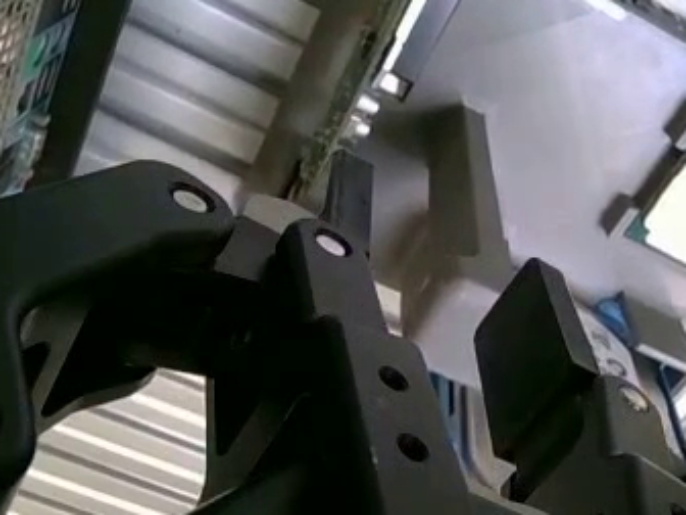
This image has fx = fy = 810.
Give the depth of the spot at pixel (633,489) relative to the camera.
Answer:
9.1 cm
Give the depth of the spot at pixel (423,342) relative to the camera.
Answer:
20.6 cm
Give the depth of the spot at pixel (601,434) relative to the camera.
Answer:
10.7 cm
